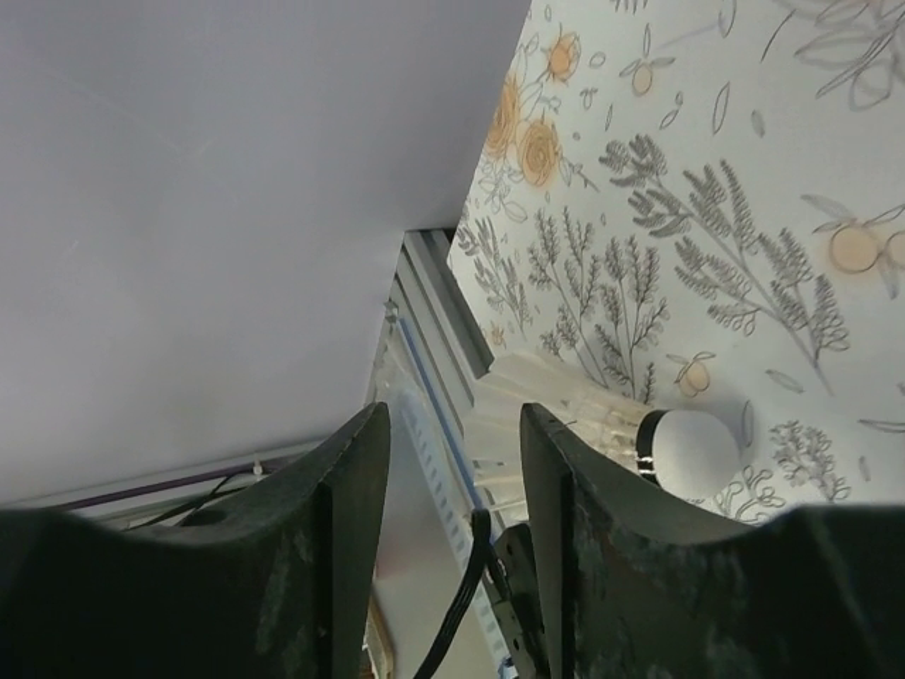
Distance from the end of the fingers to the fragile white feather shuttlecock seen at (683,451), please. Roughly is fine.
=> 7 cm
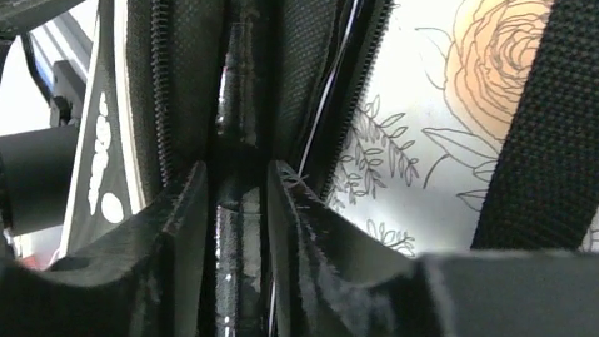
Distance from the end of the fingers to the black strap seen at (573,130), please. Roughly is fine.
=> 9 cm
